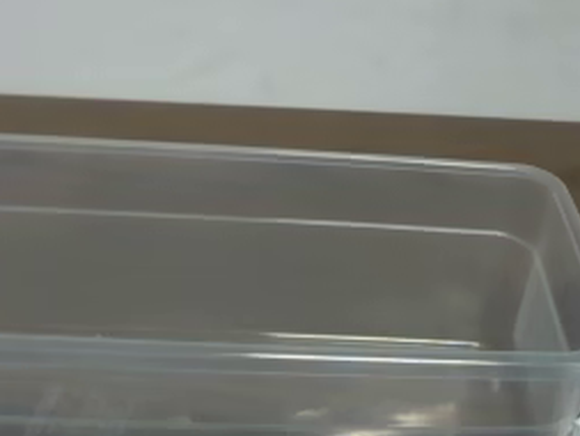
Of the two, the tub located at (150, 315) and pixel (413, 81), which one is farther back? pixel (413, 81)
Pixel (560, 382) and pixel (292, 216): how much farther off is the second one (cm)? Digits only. 12.4
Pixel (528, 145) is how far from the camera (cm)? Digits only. 56.4
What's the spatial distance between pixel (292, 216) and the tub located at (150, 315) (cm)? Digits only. 9.0
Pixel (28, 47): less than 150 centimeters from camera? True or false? True.
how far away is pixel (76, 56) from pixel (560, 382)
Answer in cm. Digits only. 49.8
